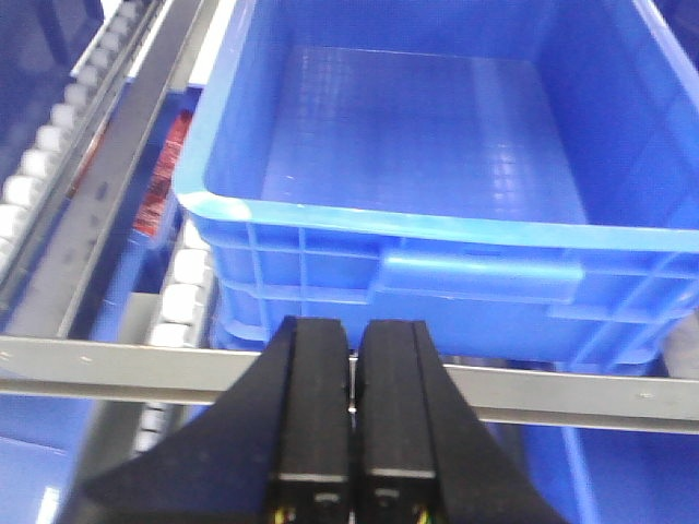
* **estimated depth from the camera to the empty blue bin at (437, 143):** 530 mm.
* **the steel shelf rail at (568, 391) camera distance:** 382 mm.
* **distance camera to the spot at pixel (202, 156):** 288 mm.
